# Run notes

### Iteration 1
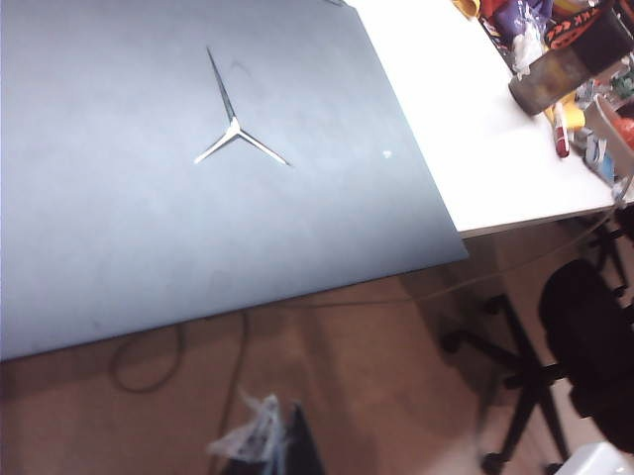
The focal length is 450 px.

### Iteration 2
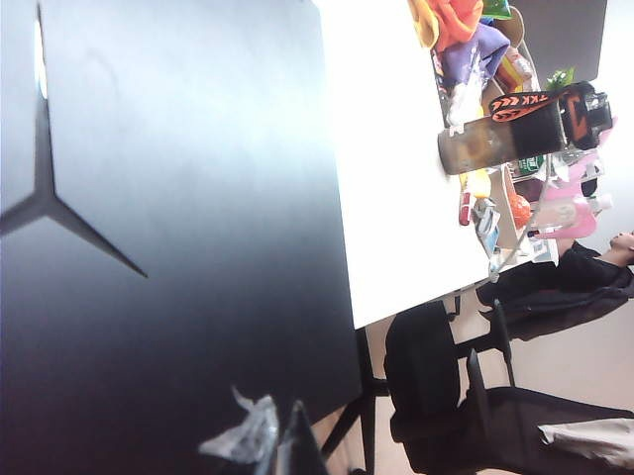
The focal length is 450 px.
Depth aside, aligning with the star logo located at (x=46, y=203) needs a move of 0.068 m left and 0.027 m up.
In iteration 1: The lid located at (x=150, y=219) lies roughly 0.125 m from the fingertips.
